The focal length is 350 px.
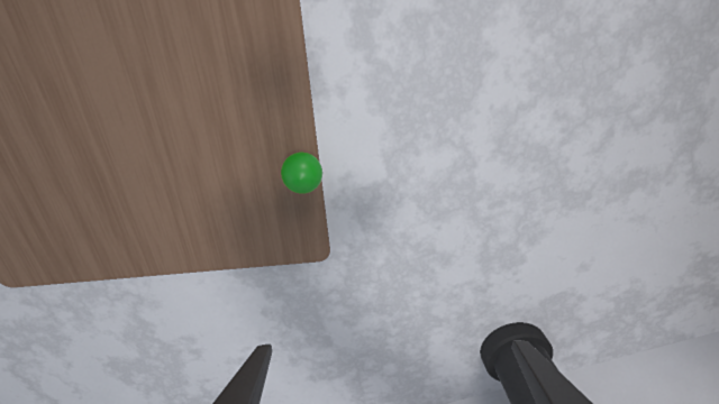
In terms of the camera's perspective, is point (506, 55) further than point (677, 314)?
No

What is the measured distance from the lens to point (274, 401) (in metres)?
0.505

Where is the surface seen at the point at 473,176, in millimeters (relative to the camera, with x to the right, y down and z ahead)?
(121, -27, 375)

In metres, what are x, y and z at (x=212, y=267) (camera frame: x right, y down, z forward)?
(-0.168, 0.075, 0.404)

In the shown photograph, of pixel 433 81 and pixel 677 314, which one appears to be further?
pixel 677 314

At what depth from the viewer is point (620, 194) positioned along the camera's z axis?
15.46 inches

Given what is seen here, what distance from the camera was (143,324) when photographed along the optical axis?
0.437 m

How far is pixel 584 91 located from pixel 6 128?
1.807 feet

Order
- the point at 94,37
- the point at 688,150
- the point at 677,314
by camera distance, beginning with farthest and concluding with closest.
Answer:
the point at 677,314, the point at 688,150, the point at 94,37

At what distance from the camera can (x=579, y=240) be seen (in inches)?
16.36

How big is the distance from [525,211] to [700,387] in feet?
1.070

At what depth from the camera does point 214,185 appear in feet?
1.191

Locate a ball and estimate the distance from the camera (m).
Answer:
(301, 173), 0.321 m

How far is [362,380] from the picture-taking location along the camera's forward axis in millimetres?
496

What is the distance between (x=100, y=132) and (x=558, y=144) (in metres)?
0.453

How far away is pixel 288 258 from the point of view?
404 mm

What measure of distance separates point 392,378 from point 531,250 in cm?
26.0

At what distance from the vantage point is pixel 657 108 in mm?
354
